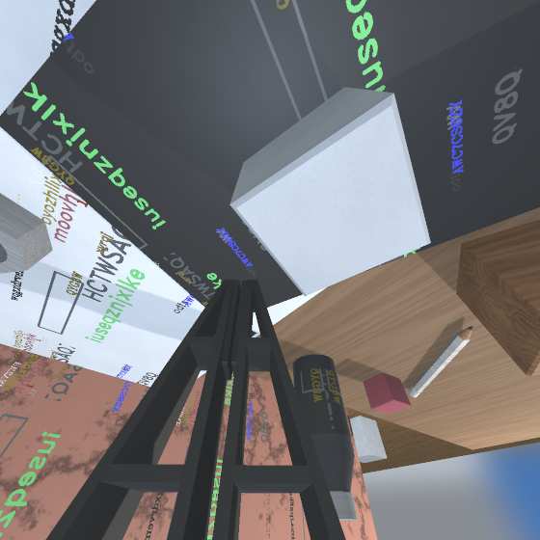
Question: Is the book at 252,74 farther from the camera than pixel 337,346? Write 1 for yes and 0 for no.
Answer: 0

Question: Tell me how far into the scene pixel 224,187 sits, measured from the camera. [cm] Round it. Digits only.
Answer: 11

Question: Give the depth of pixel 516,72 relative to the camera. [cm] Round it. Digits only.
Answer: 8

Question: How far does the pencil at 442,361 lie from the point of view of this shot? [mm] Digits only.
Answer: 223

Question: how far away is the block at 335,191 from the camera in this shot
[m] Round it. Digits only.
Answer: 0.06

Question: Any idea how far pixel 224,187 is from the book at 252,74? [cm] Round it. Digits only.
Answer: 4

